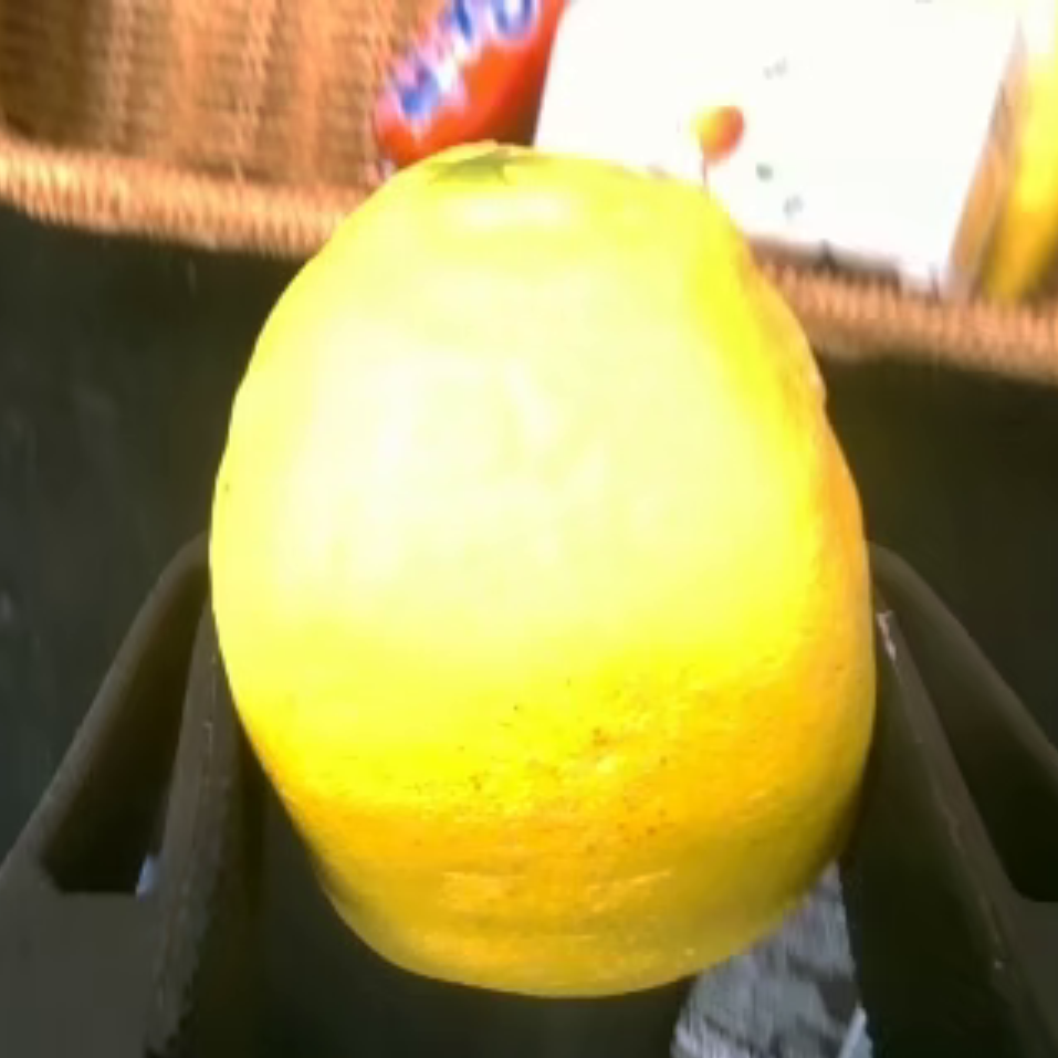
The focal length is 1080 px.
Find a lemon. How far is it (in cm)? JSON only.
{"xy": [542, 568], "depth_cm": 8.3}
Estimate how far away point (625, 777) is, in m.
0.089
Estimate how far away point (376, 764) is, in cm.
9.1
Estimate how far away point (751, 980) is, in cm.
25.1
